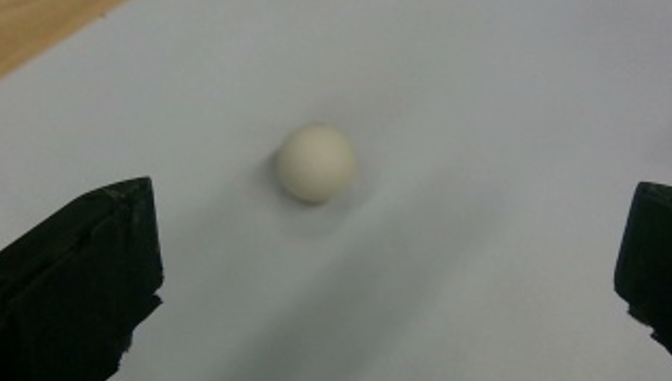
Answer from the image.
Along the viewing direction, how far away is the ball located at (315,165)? 22.4 cm
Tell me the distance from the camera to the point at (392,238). 24.5 cm
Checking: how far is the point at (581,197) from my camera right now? 25.3 cm
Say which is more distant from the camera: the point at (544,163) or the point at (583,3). the point at (583,3)
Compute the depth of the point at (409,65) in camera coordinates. 28.7 cm
